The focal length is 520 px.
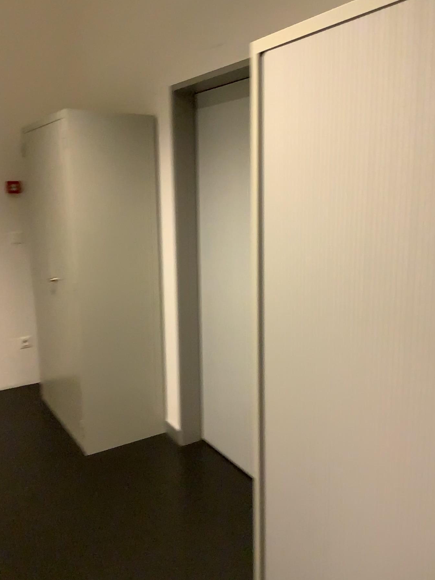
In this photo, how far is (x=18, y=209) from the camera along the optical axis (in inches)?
151

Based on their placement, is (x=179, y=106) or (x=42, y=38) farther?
(x=42, y=38)

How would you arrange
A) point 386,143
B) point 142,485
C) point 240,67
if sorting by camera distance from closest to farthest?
point 386,143
point 240,67
point 142,485

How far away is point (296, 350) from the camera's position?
145 cm

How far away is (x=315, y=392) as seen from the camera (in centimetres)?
140

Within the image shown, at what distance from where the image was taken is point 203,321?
2.95 m

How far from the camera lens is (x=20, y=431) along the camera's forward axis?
10.6ft

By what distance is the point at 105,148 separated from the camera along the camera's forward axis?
9.13 ft

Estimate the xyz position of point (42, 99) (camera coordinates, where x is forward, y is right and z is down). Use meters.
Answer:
(3.81, -1.29, -1.40)

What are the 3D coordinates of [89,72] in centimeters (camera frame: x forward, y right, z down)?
(372, -93, -157)

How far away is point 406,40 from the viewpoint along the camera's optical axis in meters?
1.02

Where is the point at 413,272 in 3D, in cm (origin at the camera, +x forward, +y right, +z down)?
(108, 41, -4)

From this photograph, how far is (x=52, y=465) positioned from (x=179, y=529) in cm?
90

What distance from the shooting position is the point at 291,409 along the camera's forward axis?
149 centimetres

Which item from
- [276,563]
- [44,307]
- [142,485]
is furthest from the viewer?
[44,307]

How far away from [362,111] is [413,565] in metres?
1.02

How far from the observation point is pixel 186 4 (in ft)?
8.25

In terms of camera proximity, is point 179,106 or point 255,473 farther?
point 179,106

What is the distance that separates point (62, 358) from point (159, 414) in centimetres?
69

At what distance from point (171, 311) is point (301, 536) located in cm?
169

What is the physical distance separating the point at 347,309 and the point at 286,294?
0.76ft

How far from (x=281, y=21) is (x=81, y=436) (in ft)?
7.83

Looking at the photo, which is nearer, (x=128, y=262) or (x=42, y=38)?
(x=128, y=262)
